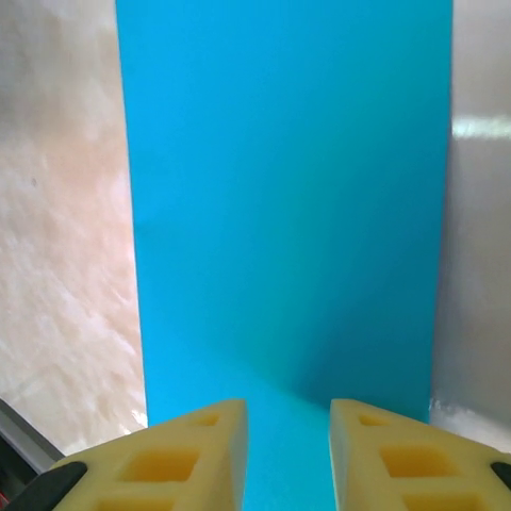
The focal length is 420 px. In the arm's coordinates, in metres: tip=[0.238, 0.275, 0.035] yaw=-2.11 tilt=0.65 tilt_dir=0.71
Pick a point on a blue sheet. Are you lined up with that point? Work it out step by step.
Blue sheet: pixel (282, 202)
Going straight down, the gripper lands at: (345, 370)
Error right in the picture ≈ -0.021 m
Error up in the picture ≈ 0.045 m
Picture right, in the arm's axes = (cos(yaw), sin(yaw)) = (cos(-2.11), sin(-2.11)) = (-0.513, -0.858)
Picture up, in the arm's axes = (-sin(yaw), cos(yaw)) = (0.858, -0.513)
Move = error right * picture right + error up * picture up = -0.021 * (-0.513, -0.858) + 0.045 * (0.858, -0.513) = (0.049, -0.005) m
Goal = tip + move = (0.238, 0.275) + (0.049, -0.005) = (0.287, 0.270) m
Length of the move = sqrt(0.049^2 + (-0.005)^2) = 0.049 m
Lined up (within 0.02 m)? 0.049 >= 0.02, so no
